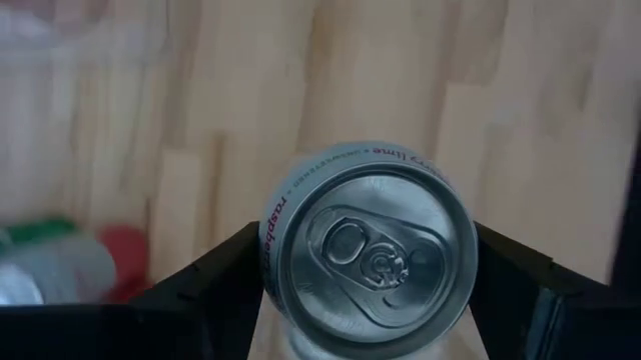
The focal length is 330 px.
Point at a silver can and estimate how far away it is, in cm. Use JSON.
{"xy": [368, 233], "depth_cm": 9.6}
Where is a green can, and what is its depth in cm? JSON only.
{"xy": [30, 233], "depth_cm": 28.2}
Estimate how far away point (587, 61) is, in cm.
32.0
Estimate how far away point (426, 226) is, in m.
0.10
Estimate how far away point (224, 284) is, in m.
0.07
